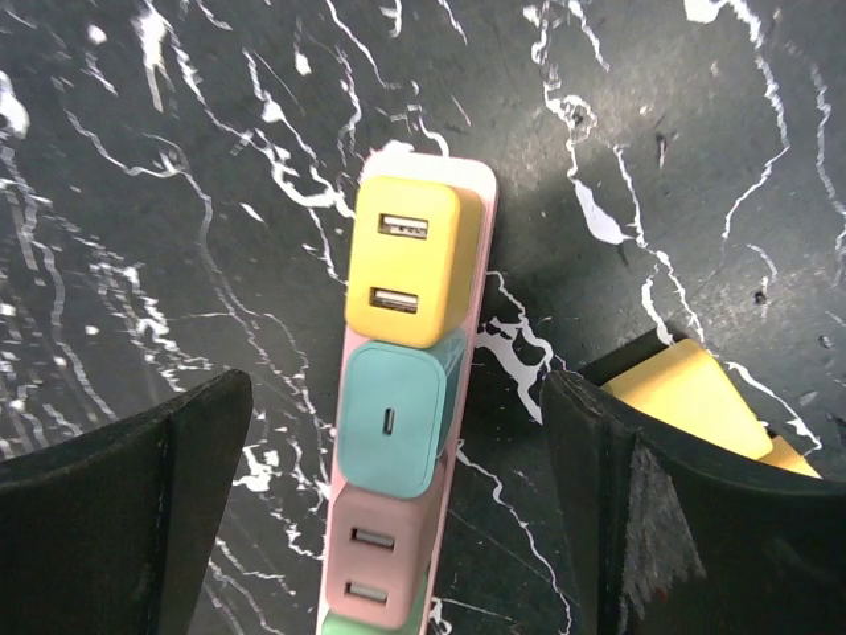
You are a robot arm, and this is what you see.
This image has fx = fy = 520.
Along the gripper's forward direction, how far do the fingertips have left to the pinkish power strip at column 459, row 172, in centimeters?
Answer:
7.5 centimetres
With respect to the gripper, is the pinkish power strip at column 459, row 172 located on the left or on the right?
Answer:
right
